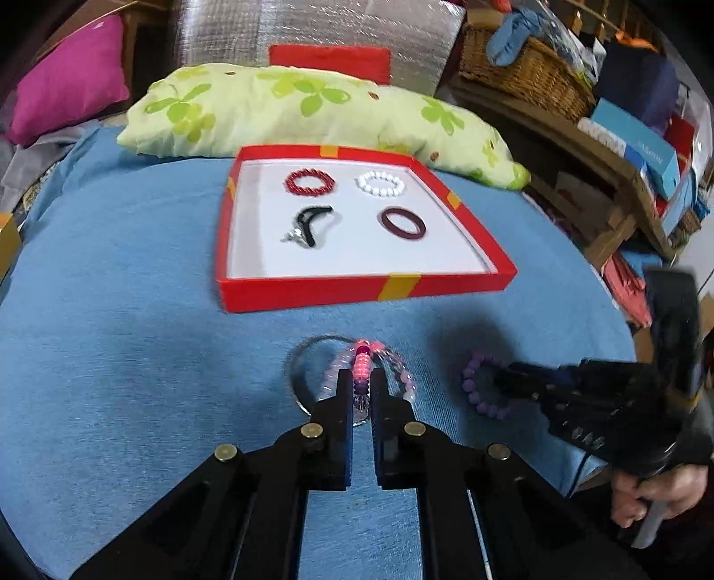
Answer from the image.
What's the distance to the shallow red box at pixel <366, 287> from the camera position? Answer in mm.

Roughly 193 millimeters.

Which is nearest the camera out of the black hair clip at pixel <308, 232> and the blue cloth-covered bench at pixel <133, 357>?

The blue cloth-covered bench sits closer.

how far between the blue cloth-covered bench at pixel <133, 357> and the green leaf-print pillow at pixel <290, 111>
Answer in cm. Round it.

It's about 37 centimeters.

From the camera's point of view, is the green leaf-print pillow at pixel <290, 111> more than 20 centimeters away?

Yes

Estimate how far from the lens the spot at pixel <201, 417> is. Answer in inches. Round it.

The spot at pixel <201, 417> sits about 5 inches away.

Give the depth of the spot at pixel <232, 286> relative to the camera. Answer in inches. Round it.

It's roughly 6 inches from the lens.

